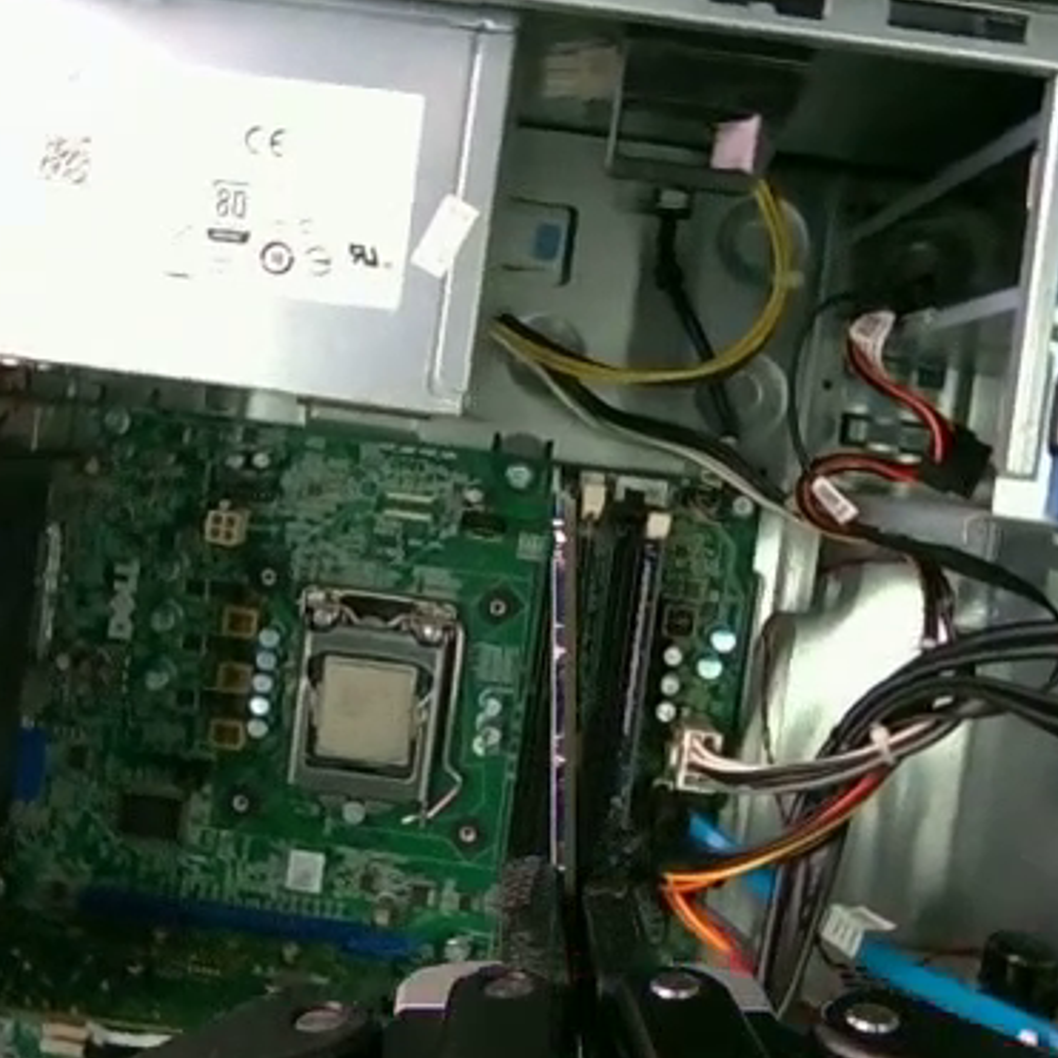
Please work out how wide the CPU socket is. Around 5.0 centimeters
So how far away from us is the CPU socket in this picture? Around 36.2 centimeters
